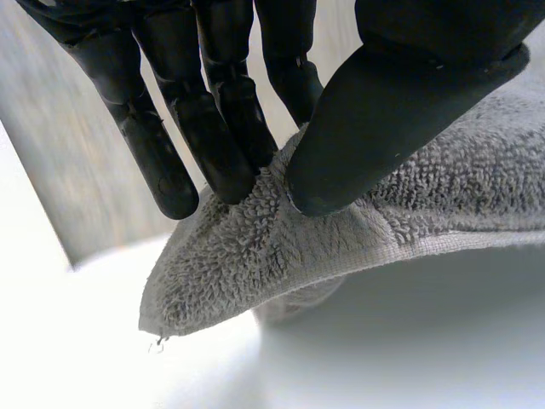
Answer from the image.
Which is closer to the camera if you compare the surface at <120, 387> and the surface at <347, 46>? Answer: surface at <120, 387>
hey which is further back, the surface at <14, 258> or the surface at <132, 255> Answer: surface at <132, 255>
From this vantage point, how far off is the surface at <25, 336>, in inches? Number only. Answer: 16.8
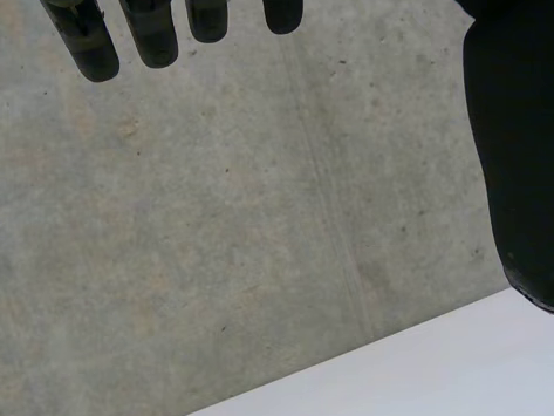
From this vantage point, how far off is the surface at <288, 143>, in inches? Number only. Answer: 26.8
